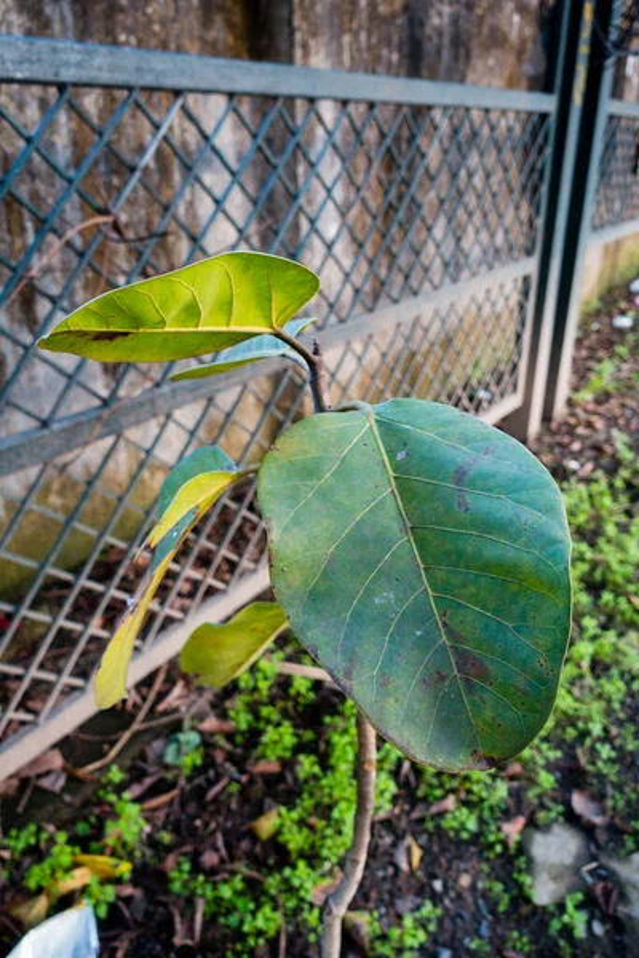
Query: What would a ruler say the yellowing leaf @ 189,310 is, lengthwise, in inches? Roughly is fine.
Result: 5 in.
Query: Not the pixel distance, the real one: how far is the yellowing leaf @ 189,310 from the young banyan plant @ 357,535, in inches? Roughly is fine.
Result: 5 in.
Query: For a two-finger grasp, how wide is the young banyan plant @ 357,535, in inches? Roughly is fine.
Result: 10 in.
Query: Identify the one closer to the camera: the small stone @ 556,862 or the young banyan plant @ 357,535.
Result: The young banyan plant.
